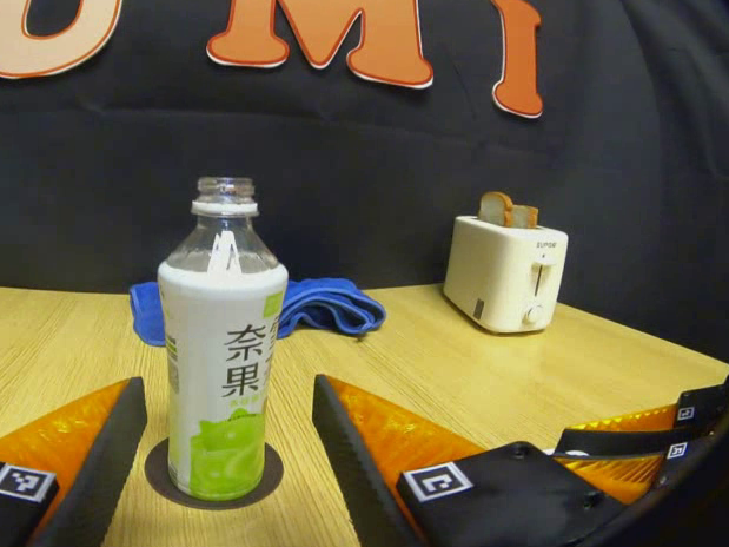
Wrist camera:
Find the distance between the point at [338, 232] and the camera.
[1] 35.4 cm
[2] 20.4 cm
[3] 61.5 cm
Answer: 3
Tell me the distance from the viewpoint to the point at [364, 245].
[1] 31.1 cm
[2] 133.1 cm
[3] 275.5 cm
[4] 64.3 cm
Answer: 4
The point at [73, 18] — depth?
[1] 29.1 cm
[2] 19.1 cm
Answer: 1
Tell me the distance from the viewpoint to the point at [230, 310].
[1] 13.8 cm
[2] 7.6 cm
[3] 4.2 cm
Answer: 1
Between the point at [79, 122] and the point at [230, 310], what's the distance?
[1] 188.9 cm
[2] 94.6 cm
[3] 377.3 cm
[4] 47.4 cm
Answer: 4
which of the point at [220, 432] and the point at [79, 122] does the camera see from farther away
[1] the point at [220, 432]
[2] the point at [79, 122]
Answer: 2
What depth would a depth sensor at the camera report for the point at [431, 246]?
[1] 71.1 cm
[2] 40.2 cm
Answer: 1
